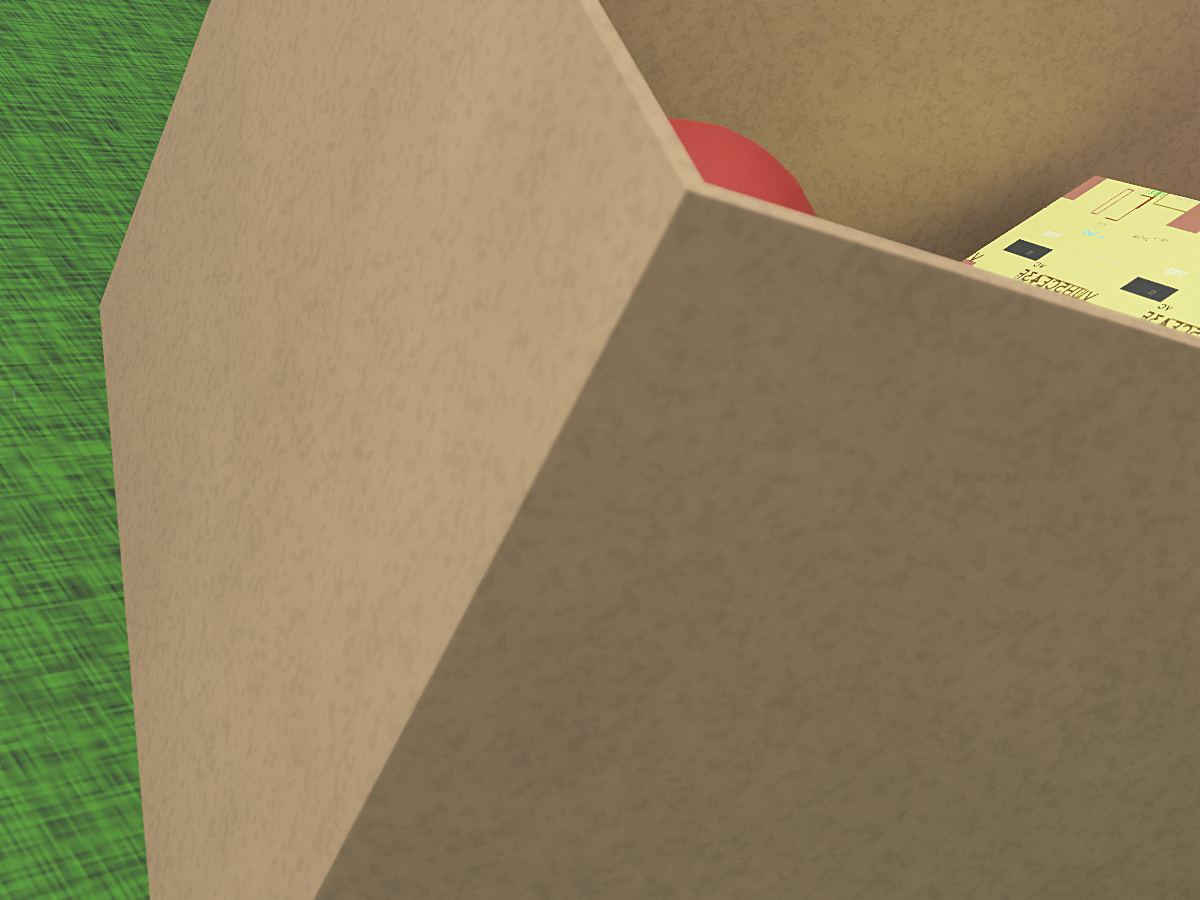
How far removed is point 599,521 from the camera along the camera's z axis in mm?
289

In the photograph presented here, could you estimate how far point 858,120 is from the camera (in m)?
0.61

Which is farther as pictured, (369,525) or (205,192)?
(205,192)

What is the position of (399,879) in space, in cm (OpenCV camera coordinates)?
(-3.4, 7.4, 32.7)

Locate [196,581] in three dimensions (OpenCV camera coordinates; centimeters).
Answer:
(-9.1, 3.0, 42.9)

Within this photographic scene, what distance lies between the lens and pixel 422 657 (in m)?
0.30

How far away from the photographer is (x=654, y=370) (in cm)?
27.4

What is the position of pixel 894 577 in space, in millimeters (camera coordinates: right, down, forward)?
(48, 21, 312)

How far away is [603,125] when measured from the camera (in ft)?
0.93

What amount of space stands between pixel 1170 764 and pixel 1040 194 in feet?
1.06

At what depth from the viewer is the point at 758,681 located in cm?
31.9

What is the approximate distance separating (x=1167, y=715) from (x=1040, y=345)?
9.8 cm

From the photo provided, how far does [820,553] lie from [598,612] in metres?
0.04

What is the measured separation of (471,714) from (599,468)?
5.1cm

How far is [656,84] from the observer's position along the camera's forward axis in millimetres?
586

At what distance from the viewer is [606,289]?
0.27 meters

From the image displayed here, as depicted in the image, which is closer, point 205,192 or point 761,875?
point 761,875

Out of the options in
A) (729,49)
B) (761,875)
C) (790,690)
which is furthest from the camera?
(729,49)

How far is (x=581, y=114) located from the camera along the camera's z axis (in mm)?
293

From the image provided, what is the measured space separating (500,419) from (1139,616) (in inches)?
4.75

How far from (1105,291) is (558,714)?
1.010 feet

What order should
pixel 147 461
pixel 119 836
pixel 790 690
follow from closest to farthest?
pixel 790 690, pixel 119 836, pixel 147 461

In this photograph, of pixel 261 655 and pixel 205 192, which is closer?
pixel 261 655
